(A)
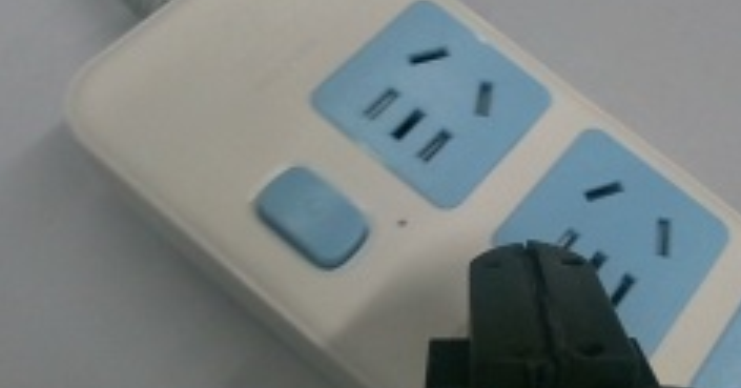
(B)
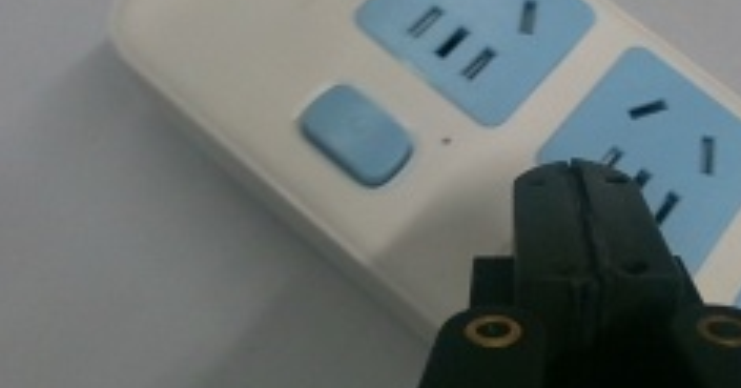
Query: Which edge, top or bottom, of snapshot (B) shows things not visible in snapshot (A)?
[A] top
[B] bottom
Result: B
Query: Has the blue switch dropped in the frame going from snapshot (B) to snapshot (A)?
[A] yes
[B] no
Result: A
